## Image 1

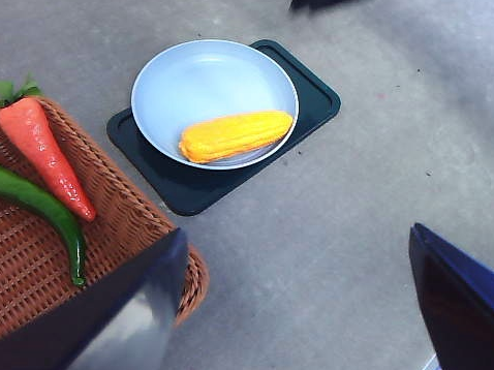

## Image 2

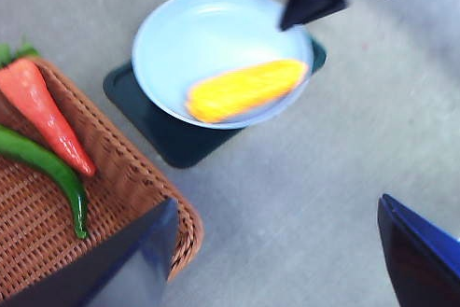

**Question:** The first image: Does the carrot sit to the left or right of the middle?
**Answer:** left

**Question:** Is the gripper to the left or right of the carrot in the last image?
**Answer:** right

